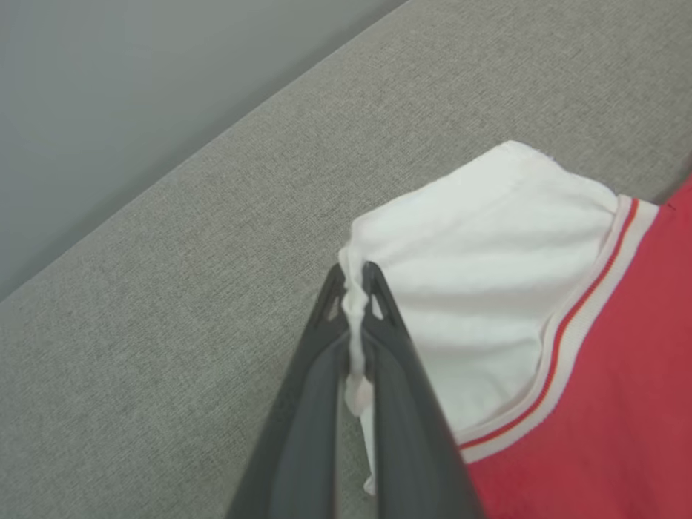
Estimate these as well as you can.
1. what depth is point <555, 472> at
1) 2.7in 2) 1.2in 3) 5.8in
3
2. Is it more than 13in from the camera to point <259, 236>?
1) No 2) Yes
1
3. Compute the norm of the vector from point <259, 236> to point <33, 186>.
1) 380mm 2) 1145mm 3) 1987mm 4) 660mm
1
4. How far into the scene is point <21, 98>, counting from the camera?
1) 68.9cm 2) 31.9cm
2
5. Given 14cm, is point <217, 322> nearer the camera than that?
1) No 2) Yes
1
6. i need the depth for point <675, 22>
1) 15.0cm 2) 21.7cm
2
